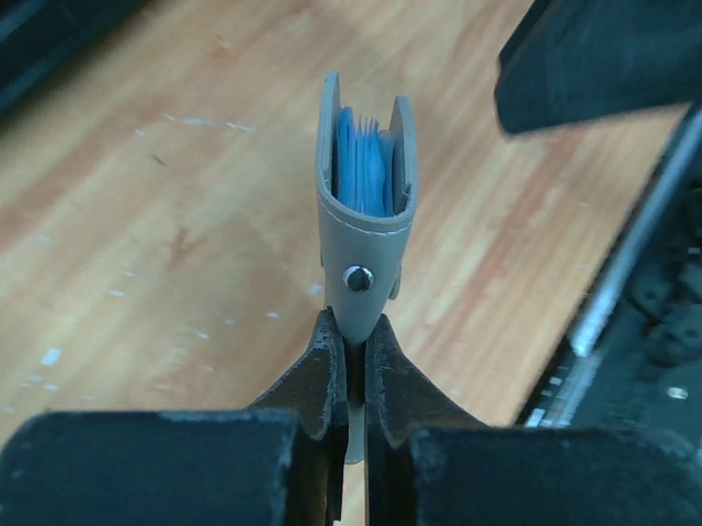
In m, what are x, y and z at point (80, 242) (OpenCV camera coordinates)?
(-0.128, -0.010, 0.227)

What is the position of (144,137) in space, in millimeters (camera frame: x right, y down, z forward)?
(-105, -64, 244)

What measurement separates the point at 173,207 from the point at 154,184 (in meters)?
0.01

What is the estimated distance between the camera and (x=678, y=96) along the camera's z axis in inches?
3.63

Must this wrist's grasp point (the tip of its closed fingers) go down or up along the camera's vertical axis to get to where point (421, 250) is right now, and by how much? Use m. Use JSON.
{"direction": "up", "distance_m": 0.026}

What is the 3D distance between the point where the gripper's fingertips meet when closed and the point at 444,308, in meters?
0.13

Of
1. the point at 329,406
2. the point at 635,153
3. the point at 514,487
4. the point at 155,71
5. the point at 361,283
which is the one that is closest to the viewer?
the point at 514,487

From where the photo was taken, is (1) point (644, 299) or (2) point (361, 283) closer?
(2) point (361, 283)

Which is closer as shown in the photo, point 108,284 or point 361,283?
point 361,283

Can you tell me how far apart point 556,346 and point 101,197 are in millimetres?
269

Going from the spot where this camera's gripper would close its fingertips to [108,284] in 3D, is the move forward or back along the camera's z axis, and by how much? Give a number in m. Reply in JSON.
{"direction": "forward", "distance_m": 0.077}

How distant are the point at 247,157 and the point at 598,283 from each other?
0.772ft

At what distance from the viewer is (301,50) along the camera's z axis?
277 millimetres

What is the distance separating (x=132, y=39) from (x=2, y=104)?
3.13 inches

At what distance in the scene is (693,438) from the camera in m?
0.30

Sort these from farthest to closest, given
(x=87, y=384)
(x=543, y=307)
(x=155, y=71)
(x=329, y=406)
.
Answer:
(x=543, y=307) > (x=155, y=71) > (x=87, y=384) > (x=329, y=406)

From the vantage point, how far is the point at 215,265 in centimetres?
24.2

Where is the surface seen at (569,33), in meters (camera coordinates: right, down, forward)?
(0.043, -0.045, 0.092)

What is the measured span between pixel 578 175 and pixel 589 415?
15.7cm

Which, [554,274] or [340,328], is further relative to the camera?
[554,274]

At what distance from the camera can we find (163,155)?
0.24 meters

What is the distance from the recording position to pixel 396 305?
26.4 cm

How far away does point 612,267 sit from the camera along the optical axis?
12.29 inches

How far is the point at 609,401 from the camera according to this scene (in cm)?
29.2

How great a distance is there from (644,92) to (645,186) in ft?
0.93

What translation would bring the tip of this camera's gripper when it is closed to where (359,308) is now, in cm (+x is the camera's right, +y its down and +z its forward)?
(0.0, -0.8, -3.8)

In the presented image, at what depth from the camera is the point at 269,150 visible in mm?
261
